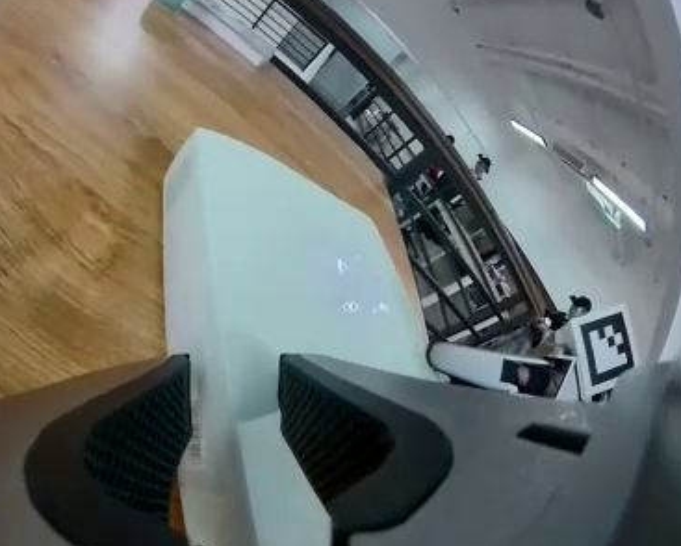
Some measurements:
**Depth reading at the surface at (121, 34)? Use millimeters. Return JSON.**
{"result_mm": 193}

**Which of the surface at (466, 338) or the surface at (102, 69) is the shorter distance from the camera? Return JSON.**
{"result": "surface at (102, 69)"}

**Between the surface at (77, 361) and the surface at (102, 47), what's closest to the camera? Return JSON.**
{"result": "surface at (77, 361)"}

